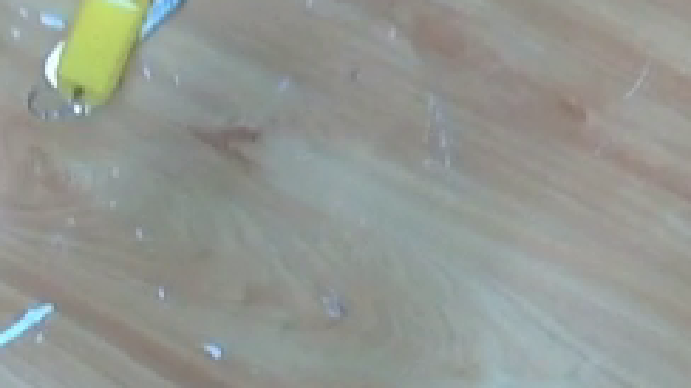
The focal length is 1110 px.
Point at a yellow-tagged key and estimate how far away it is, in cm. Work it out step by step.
Pixel: (106, 26)
Edge pixels: (72, 22), (135, 48)
Size in pixels = √((135 − 72)² + (48 − 22)²) = 68 px
Actual size ≈ 2.3 cm
Distance = focal length × actual size / size in pixels = 1110 × 2.3 / 68 = 37.5 cm
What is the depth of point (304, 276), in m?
0.370
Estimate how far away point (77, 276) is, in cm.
38.1
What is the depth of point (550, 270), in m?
0.358
